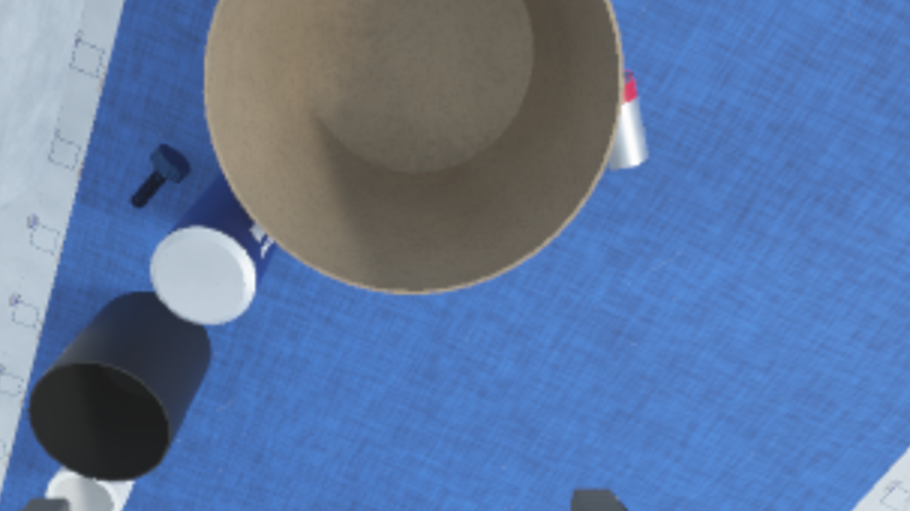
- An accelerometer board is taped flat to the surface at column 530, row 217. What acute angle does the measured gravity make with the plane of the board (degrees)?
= 8
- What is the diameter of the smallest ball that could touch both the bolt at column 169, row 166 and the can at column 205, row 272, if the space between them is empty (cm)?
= 1.6
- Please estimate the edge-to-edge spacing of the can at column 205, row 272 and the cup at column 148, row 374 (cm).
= 6.9
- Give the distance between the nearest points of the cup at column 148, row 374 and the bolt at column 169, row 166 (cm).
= 6.4
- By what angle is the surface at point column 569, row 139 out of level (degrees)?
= 80
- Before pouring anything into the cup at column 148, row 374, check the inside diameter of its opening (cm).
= 8.4
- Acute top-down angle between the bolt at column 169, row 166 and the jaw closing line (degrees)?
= 45
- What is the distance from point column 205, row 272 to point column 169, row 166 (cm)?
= 12.3
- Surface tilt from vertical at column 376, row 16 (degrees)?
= 90
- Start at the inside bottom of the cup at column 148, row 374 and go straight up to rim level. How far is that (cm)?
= 9.4
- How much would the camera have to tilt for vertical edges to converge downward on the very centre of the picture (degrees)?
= 22
